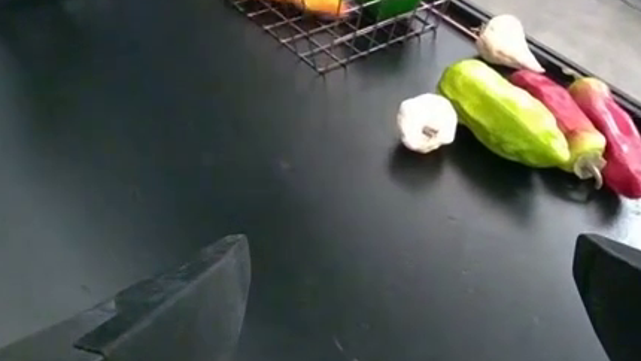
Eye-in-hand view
the green cucumber at (504, 115) forward offset from fingertips along the approach axis ... 25.8 cm
required lateral move for the green cucumber at (504, 115) ... Right
